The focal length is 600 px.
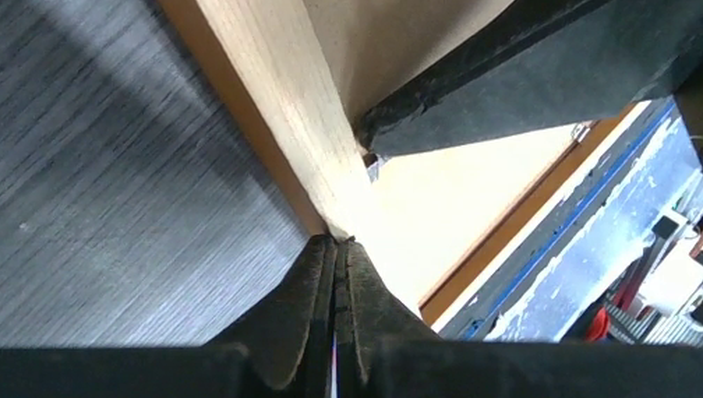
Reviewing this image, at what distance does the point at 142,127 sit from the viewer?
108 mm

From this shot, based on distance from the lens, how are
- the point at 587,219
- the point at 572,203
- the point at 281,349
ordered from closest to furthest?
the point at 281,349
the point at 572,203
the point at 587,219

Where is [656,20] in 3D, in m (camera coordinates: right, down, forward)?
(0.055, -0.033, 0.109)

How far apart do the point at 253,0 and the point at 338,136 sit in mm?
40

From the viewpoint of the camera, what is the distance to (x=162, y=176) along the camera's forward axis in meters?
0.119

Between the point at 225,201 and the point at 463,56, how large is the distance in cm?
6.2

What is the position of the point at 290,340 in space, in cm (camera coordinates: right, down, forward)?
(-0.8, 1.9, 8.3)

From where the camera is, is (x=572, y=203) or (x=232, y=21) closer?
(x=232, y=21)

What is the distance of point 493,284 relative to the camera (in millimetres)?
372

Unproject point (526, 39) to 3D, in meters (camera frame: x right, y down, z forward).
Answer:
(0.032, -0.029, 0.110)

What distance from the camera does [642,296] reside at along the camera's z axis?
1.077 meters

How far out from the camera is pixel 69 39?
0.088 m

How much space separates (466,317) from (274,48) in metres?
0.314

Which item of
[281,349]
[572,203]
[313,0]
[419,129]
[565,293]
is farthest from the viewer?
[565,293]

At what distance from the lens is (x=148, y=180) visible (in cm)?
11.7

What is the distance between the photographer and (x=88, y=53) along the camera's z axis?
92 mm

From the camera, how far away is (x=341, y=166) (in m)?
0.124

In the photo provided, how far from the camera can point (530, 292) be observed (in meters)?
0.462

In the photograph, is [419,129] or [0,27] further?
[419,129]

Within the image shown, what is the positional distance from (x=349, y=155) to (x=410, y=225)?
0.255 feet

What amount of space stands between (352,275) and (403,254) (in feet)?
0.322

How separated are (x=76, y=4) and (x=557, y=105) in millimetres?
99

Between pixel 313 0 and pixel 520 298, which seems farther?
pixel 520 298
